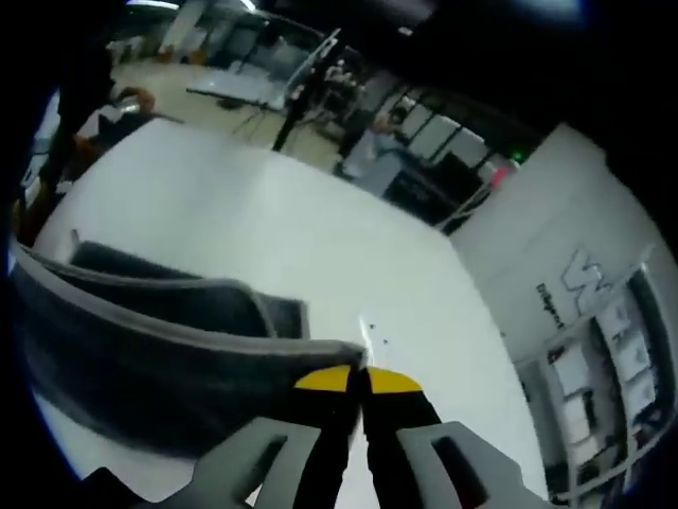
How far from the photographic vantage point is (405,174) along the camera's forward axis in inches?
82.09

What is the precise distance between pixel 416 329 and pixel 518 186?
8.605ft

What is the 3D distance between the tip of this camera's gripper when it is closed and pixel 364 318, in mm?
210

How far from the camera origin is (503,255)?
2074 millimetres

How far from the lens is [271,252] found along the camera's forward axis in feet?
0.984

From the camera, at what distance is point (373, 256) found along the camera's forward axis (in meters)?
0.444

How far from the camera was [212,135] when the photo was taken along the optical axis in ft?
1.167

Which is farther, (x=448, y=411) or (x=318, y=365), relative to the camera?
(x=448, y=411)

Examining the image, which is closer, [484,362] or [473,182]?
[484,362]

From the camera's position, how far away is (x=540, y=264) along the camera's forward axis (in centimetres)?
170.5

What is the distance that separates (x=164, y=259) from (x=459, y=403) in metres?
0.531

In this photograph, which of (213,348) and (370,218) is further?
(370,218)

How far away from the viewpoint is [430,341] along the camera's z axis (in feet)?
1.306

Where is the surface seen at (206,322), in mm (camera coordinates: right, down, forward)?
(-138, 55, 174)

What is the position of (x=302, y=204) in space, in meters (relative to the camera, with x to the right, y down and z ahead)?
(-0.094, -0.113, 0.404)

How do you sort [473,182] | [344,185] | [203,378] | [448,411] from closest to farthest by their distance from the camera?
[203,378] → [448,411] → [344,185] → [473,182]

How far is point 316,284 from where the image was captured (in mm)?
317

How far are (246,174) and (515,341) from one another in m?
2.523

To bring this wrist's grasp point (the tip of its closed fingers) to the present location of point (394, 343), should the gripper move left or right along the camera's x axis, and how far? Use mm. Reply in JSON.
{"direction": "right", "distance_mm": 56}

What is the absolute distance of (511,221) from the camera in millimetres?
2041

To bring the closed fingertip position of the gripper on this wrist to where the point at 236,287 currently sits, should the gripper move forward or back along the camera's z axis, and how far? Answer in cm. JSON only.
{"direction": "forward", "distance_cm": 8.2}

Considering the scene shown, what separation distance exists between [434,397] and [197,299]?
1.242ft

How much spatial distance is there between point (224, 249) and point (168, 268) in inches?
3.13

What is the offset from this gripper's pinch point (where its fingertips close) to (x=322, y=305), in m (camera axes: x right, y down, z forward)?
(-0.052, 0.002, 0.174)

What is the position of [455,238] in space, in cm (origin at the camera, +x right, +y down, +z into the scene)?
(129.1, -33.0, 261.8)

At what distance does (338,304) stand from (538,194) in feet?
8.764

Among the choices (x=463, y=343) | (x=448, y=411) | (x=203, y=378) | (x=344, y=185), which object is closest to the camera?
(x=203, y=378)
